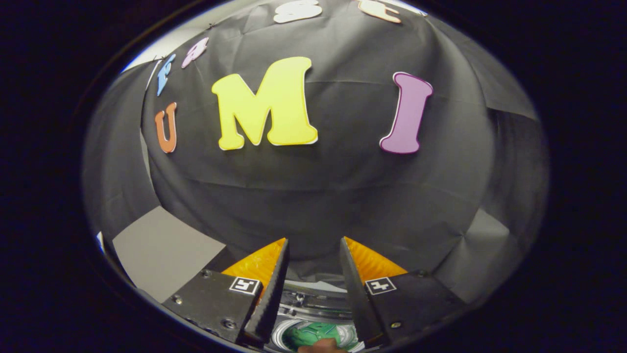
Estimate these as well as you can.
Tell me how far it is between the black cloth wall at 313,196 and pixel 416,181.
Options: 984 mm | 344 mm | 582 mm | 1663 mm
344 mm
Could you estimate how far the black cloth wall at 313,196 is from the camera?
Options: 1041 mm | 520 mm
520 mm
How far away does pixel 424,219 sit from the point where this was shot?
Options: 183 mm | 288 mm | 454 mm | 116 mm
454 mm
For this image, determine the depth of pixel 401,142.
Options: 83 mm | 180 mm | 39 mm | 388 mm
388 mm
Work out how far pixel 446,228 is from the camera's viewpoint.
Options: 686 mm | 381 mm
381 mm
